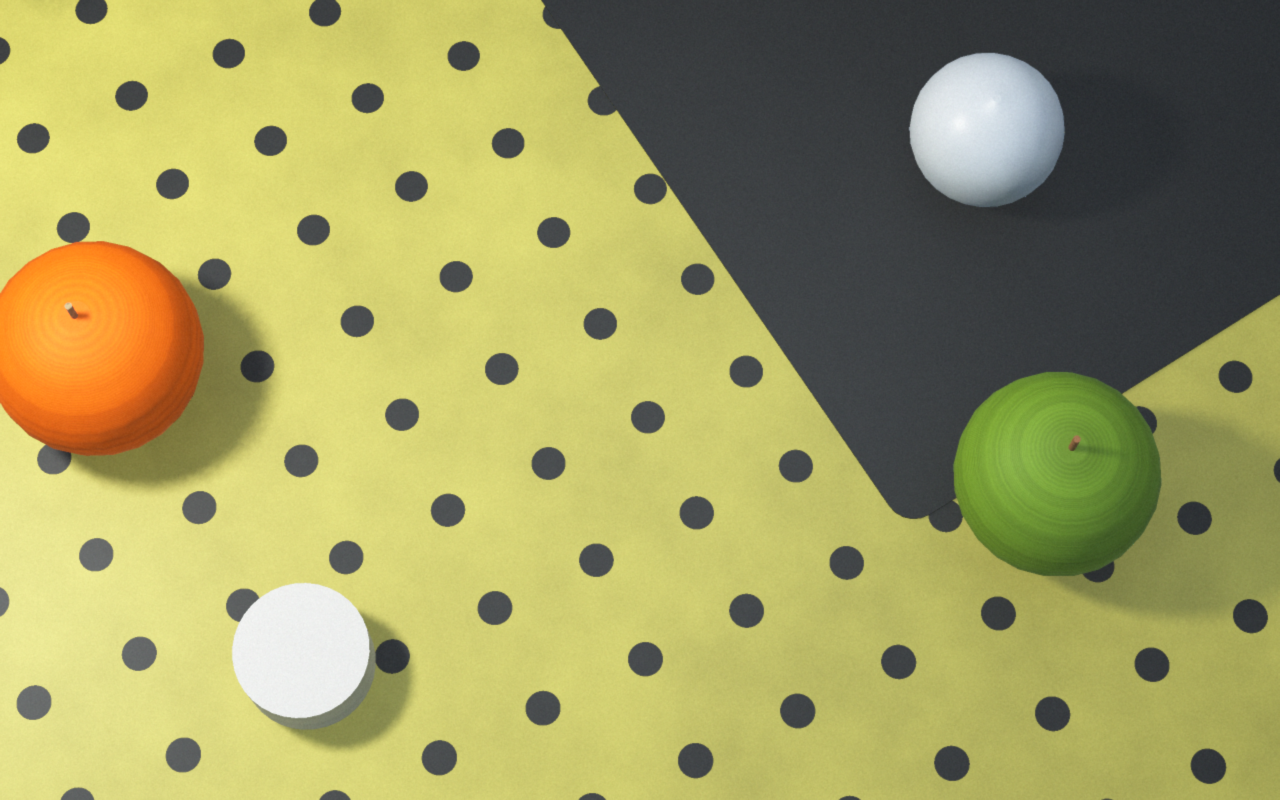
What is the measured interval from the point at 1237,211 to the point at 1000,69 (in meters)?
0.115

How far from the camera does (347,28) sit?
0.995 meters

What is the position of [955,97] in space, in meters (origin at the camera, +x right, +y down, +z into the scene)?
(0.114, -0.109, 0.928)

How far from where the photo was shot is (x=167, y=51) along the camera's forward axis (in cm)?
99.2

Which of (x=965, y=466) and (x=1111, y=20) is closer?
(x=965, y=466)

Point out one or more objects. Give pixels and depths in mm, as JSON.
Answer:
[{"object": "cylinder", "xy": [304, 656], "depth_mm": 897}]

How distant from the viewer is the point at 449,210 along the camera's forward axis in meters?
0.973

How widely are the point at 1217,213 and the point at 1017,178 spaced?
91mm

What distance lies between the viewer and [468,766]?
909 millimetres

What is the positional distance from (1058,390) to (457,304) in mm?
228

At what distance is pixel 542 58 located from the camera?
0.992 meters

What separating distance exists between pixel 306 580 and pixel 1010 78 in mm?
313

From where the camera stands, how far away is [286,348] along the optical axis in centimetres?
95.6

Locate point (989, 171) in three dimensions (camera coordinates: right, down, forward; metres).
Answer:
(0.126, -0.083, 0.928)

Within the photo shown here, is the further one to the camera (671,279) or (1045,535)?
(671,279)

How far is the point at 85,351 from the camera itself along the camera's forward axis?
0.883 meters

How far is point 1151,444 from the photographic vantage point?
2.920 feet
